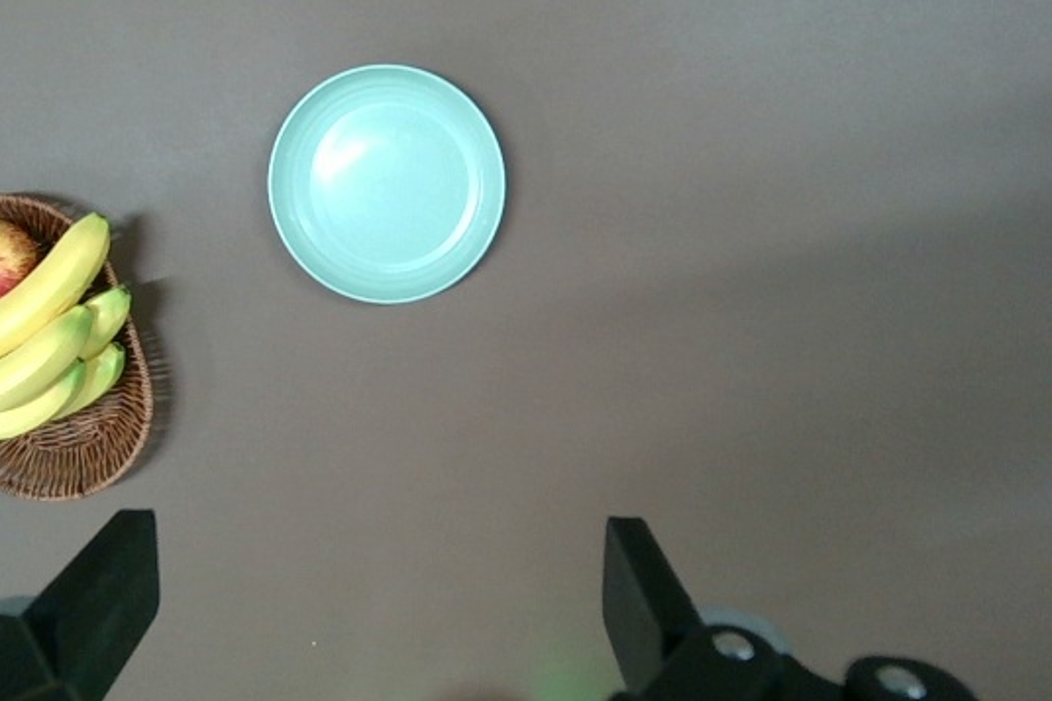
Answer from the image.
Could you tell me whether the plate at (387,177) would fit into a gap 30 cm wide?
yes

